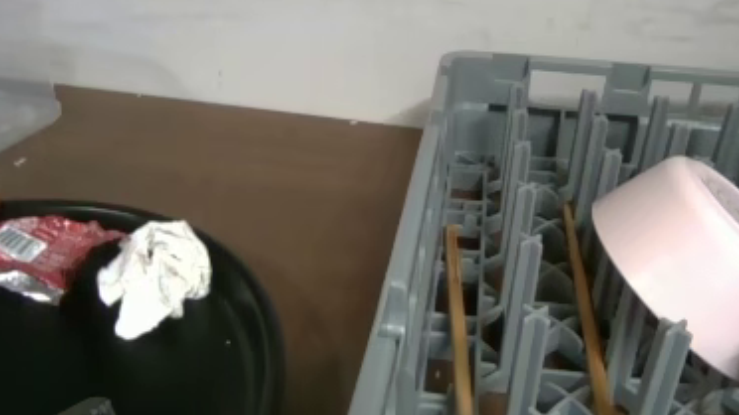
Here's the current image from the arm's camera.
**Question:** The spot at pixel (209,177) or the spot at pixel (235,74): which one is farther away from the camera?
**Answer:** the spot at pixel (235,74)

**Question:** which is nearer, the spot at pixel (422,207) or the spot at pixel (138,282)
**Answer:** the spot at pixel (422,207)

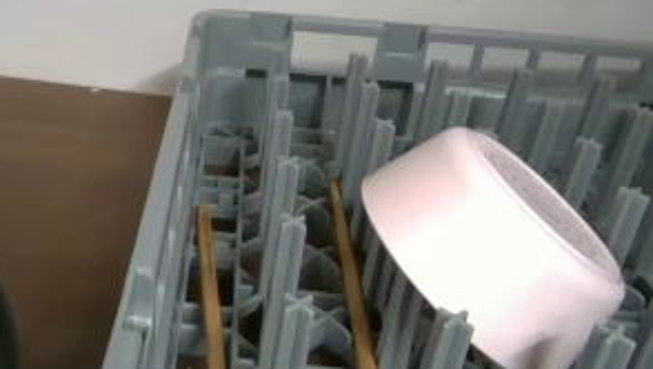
**Question:** The spot at pixel (49,243) or the spot at pixel (245,363): which one is farther away from the camera?
**Answer:** the spot at pixel (49,243)

**Question:** which is nearer, the spot at pixel (118,16) or the spot at pixel (65,307)
**Answer:** the spot at pixel (65,307)

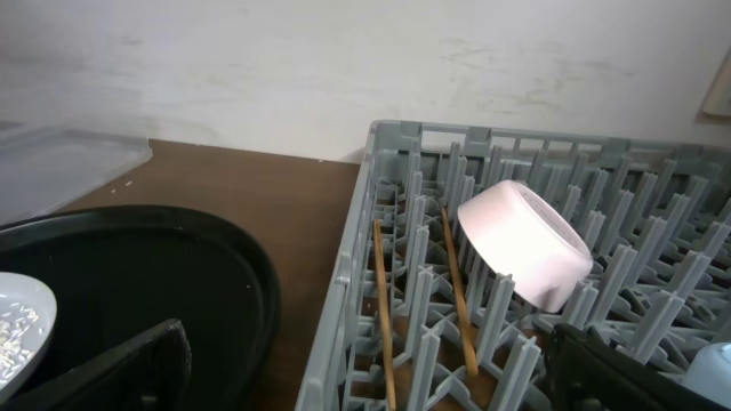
**Question:** The spot at pixel (612,383) or the spot at pixel (680,168): which one is farther away from the camera?
**Answer:** the spot at pixel (680,168)

**Question:** which is nearer, the spot at pixel (362,323) or the spot at pixel (146,385)
**Answer:** the spot at pixel (146,385)

